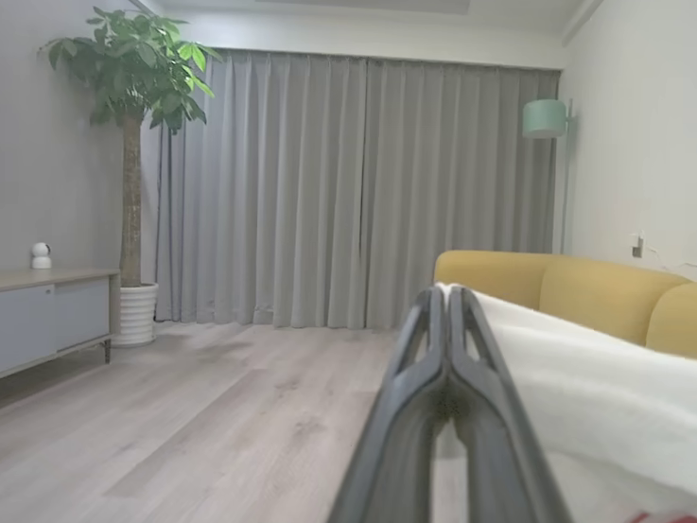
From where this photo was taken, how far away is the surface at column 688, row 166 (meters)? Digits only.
1.59
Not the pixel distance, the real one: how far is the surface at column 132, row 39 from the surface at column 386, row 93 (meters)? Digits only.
1.65
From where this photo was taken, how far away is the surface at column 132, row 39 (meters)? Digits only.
2.80
